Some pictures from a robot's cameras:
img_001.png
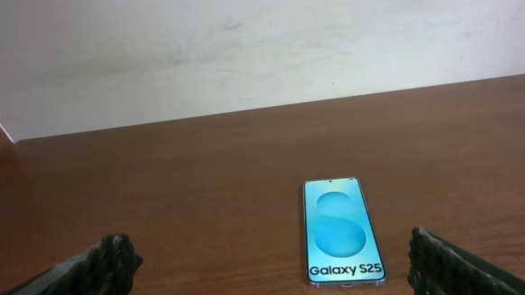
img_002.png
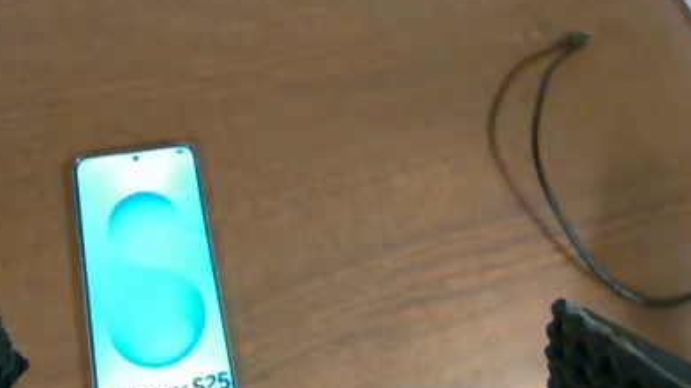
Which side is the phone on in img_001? right
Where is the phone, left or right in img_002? left
